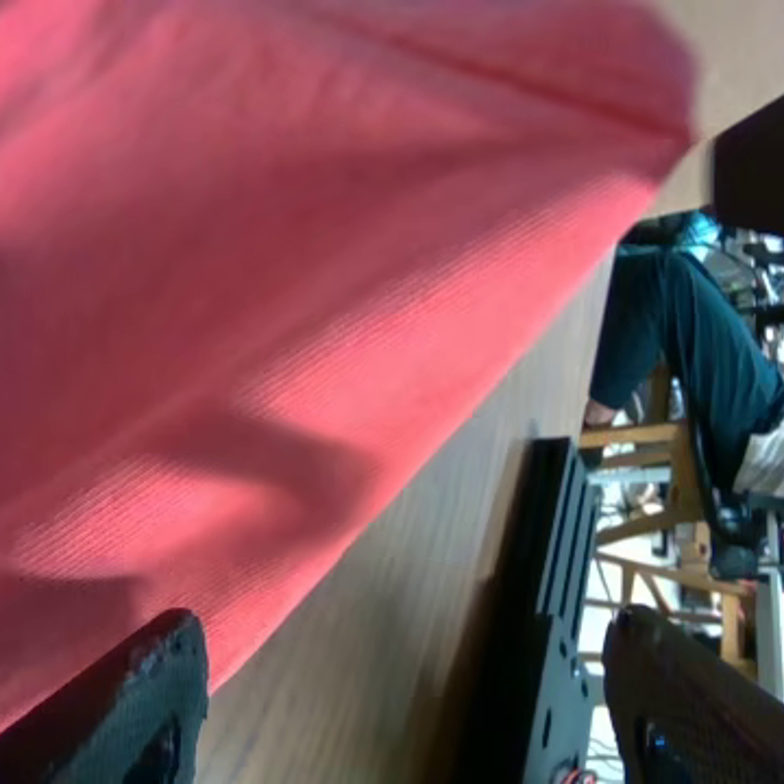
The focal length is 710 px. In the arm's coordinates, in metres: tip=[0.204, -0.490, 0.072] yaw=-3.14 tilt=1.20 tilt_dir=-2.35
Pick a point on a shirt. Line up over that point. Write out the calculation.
Shirt: at (33, 260)
Where the gripper would land: (43, 623)
Error right in the picture ≈ -0.024 m
Error up in the picture ≈ 0.059 m
Picture right, in the arm's axes = (cos(yaw), sin(yaw)) = (cos(-3.14), sin(-3.14)) = (-1.000, -0.002)
Picture up, in the arm's axes = (-sin(yaw), cos(yaw)) = (0.002, -1.000)
Move = error right × picture right + error up × picture up = -0.024 × (-1.000, -0.002) + 0.059 × (0.002, -1.000) = (0.024, -0.059) m
Target = tip + move = (0.204, -0.490) + (0.024, -0.059) = (0.228, -0.549) m
Distance to move = √(0.024² + (-0.059)²) = 0.064 m
Lined up before moving (within 0.02 m)? 0.064 ≥ 0.02, so no
